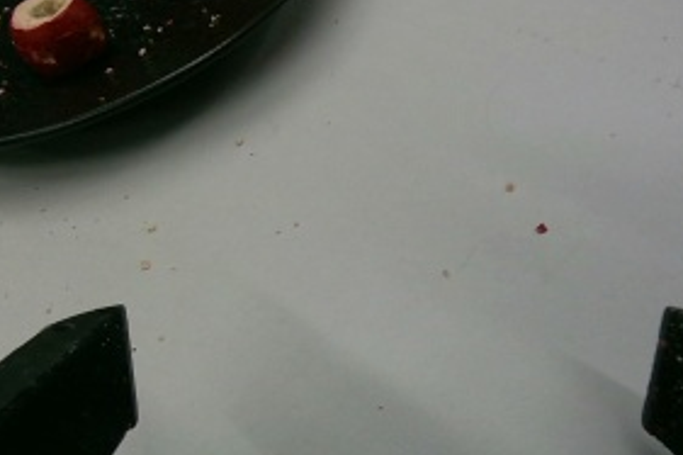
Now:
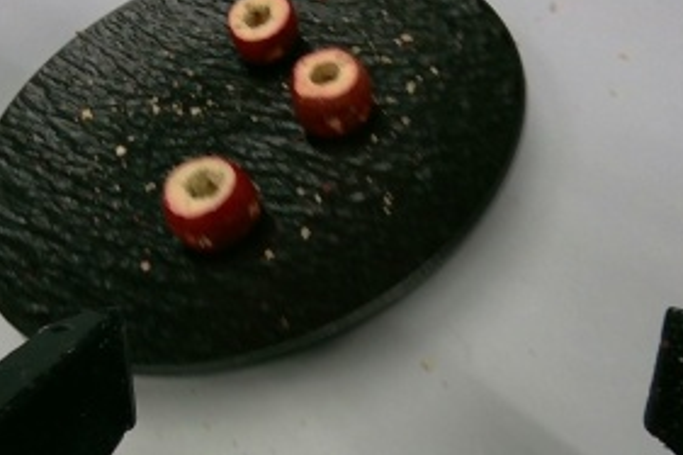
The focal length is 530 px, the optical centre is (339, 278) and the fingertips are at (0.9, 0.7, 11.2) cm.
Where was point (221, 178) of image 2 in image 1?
[63, 2]
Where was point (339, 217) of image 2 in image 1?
[174, 39]
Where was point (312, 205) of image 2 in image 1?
[152, 34]
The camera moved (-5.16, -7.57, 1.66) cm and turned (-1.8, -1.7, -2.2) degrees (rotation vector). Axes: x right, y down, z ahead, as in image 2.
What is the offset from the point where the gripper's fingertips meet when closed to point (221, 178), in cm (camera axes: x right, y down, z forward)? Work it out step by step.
Same point in image 1: (63, 2)
Lens distortion: small
Corrected for the turn = (63, 2) rotated by (1.8, 1.7, 2.2) degrees = (89, -25)
Parallax in y = -25 − 178 = -203 px
Pixels from centre = -25 − 278 = -303 px
Depth = (focal length × move down − pixels from centre × move ahead) / parallax = (530 × (-7.57) − (-303) × 1.66) / (-203) = (-4012.1 − (-502.98)) / (-203) = -3509.12 / (-203) = 17.3 cm
Right of the camera = (x − centre x) × depth / focal length = (221 − 339) × 17.3 / 530 = -3.9 cm
Down from the camera = (y − centre y) × depth / focal length = (178 − 278) × 17.3 / 530 = -3.3 cm
From the fingertips = (right, down, depth) − fingertips = (-3.9, -3.3, 17.3) − (0.9, 0.7, 11.2) = (-4.8, -4.0, 6.1) cm
Between the fingers? no
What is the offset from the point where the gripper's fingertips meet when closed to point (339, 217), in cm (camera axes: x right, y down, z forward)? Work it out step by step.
Same point in image 1: (174, 39)
Lens distortion: small
Corrected for the turn = (174, 39) rotated by (1.8, 1.7, 2.2) degrees = (198, 15)
Parallax in y = 15 − 217 = -202 px
Pixels from centre = 15 − 278 = -263 px
Depth = (focal length × move down − pixels from centre × move ahead) / parallax = (530 × (-7.57) − (-263) × 1.66) / (-202) = (-4012.1 − (-436.58)) / (-202) = -3575.52 / (-202) = 17.7 cm
Right of the camera = (x − centre x) × depth / focal length = (339 − 339) × 17.7 / 530 = 0.0 cm
Down from the camera = (y − centre y) × depth / focal length = (217 − 278) × 17.7 / 530 = -2.0 cm
From the fingertips = (right, down, depth) − fingertips = (0.0, -2.0, 17.7) − (0.9, 0.7, 11.2) = (-0.9, -2.7, 6.5) cm
Between the fingers? no
